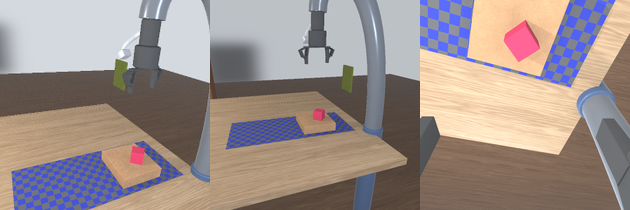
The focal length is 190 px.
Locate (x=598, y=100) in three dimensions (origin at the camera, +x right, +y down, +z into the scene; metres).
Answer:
(0.164, -0.010, 0.415)

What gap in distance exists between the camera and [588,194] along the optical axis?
6.930 ft

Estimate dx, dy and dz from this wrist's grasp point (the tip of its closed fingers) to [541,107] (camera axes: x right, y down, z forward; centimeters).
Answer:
(4.6, -0.7, 36.2)

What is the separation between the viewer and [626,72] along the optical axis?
3.959ft

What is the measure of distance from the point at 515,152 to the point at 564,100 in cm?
128.2

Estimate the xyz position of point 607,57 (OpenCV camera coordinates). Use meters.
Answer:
(0.177, -0.103, 0.400)

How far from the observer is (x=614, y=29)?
1.200ft

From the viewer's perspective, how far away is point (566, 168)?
1809 millimetres

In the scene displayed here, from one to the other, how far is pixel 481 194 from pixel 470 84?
1988mm

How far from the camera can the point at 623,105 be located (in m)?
1.367

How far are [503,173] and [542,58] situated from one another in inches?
66.24

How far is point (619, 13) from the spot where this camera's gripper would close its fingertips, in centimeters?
34.8

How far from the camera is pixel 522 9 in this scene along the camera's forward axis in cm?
30.7

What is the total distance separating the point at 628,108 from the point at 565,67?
1.187 m

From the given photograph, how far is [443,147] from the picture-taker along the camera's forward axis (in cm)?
159.6

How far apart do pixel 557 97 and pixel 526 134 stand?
5.80 inches

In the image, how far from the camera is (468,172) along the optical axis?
1.822m

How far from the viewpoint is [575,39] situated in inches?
14.79

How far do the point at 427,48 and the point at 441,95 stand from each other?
0.376 ft

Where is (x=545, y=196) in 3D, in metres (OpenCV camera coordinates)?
(0.233, 1.056, 2.130)

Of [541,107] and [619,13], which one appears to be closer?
[619,13]
